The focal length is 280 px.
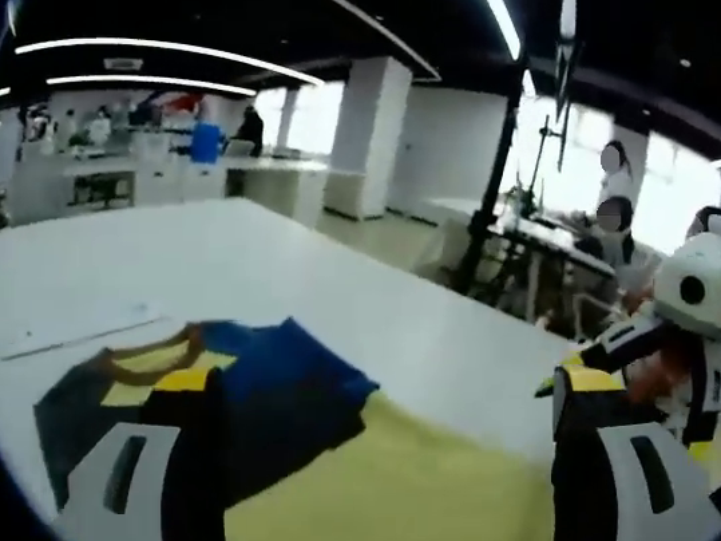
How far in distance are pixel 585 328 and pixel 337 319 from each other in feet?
4.877

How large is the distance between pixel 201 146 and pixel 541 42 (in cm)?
379.7

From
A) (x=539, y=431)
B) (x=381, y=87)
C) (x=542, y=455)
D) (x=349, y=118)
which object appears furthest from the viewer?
(x=349, y=118)

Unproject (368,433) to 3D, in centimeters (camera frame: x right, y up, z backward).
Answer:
(0.4, -14.5, -22.4)

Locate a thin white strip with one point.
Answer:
[80, 328]

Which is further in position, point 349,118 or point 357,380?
point 349,118

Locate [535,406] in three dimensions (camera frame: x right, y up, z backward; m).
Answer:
(0.201, -0.166, -0.261)

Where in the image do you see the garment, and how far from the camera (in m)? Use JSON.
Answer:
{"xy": [261, 398], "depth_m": 0.233}

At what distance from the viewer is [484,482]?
17.4cm

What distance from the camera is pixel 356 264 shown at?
589mm

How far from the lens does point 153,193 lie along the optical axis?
164.1 centimetres

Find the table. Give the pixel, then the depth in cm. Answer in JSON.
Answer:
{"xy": [281, 271], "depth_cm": 49.7}

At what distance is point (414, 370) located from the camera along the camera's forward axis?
1.038 ft

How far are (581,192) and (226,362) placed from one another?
4476 mm

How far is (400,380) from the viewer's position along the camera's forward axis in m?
0.296

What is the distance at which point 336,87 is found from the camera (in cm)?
466.4

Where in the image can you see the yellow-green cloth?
(401, 505)

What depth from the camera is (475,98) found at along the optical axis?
3860 millimetres

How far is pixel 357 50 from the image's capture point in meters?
3.521

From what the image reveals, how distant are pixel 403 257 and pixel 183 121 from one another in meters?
5.133

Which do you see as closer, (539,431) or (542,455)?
(542,455)
